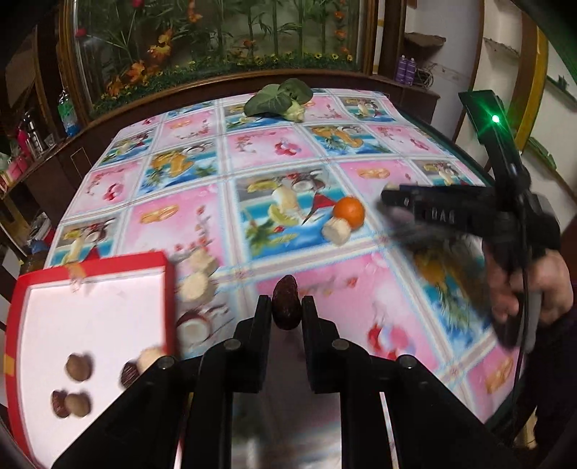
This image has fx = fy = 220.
If you moved straight from the lens to each object at the same pace, which trip, to the beige chunk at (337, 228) or the dark brown date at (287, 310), would be quicker? Answer: the dark brown date
Suppose the lens is sharp at the distance of the dark brown date. Is the orange fruit at (349, 209) blurry from being behind the focus or in front of the focus? Answer: behind the focus
